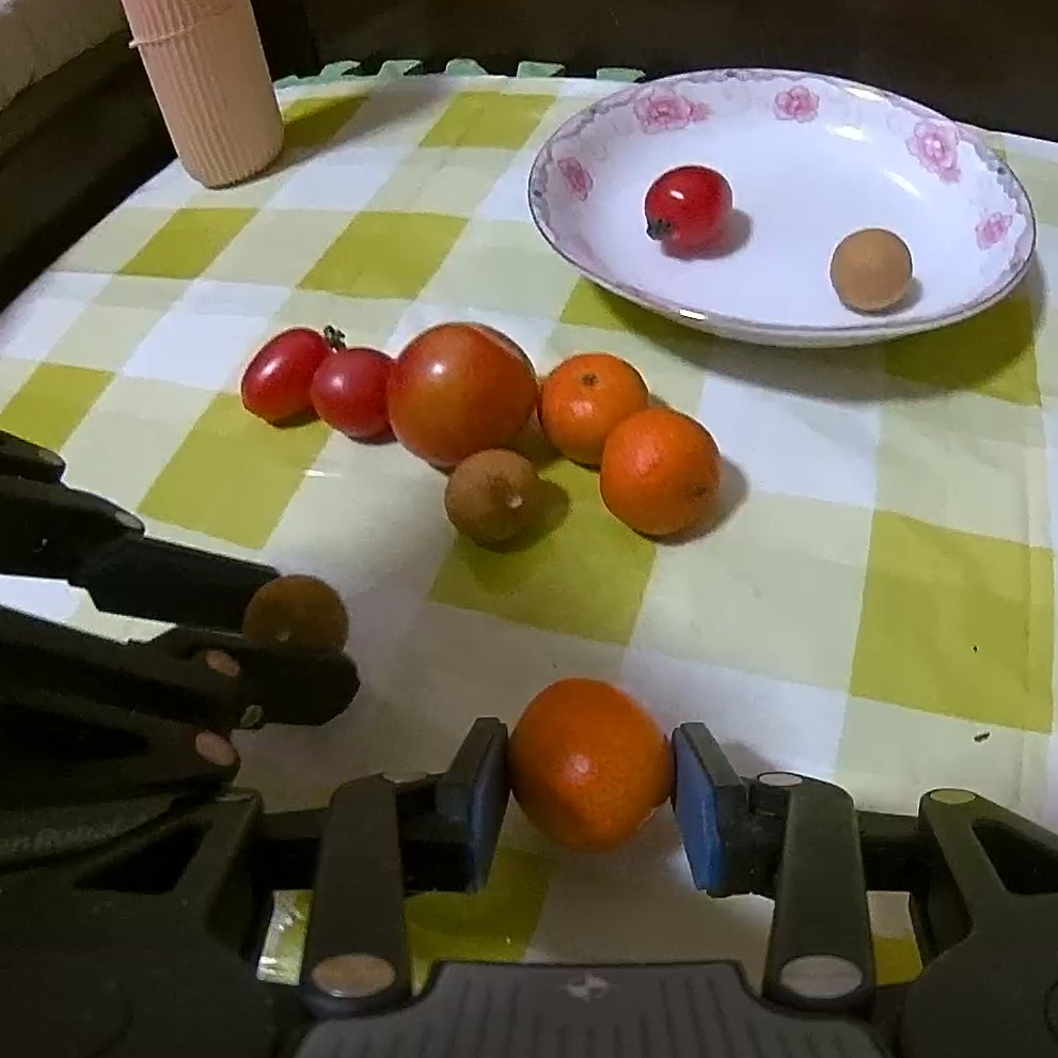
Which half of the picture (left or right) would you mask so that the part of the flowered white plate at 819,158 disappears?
right
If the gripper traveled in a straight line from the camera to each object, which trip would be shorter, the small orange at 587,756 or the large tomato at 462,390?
the small orange
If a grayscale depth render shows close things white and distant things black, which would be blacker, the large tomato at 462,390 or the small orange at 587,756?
the large tomato
